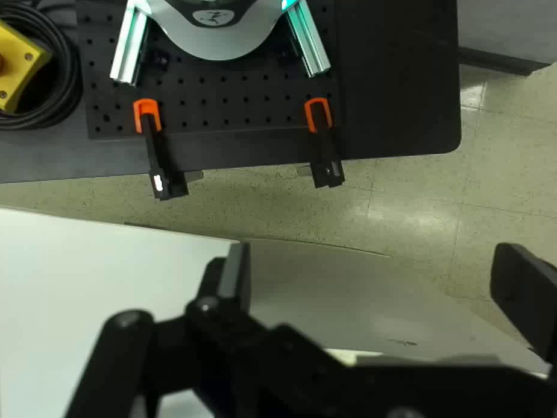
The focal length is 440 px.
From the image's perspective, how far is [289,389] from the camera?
3.24 inches

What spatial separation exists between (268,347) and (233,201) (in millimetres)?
1397

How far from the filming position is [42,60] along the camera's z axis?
49.6cm

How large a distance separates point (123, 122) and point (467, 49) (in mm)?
1167

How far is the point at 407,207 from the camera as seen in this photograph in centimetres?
150.5

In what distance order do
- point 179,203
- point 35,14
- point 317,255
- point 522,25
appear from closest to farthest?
point 35,14 < point 522,25 < point 317,255 < point 179,203

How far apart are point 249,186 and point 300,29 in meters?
0.973

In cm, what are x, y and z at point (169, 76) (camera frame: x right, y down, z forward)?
(-13.2, -16.0, 54.1)

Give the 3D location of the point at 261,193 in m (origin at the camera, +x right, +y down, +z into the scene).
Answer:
(-0.057, -0.052, 1.482)

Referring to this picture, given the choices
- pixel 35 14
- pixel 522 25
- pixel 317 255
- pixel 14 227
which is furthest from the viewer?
pixel 317 255

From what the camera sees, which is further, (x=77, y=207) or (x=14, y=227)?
(x=77, y=207)

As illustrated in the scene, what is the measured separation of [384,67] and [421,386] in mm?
532

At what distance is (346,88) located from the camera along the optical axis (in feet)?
1.841

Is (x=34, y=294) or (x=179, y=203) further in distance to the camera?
(x=179, y=203)

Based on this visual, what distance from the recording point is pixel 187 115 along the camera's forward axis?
548 millimetres

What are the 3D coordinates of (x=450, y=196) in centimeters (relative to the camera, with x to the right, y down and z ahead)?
(59.0, -4.3, 150.6)

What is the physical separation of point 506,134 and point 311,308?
111.7 centimetres

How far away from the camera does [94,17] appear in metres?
0.531

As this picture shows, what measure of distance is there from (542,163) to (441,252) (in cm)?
46.3

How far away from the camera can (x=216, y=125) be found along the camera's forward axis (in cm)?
55.2

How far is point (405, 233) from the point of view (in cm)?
151.1

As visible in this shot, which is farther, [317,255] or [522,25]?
[317,255]

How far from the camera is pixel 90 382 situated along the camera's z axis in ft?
0.291
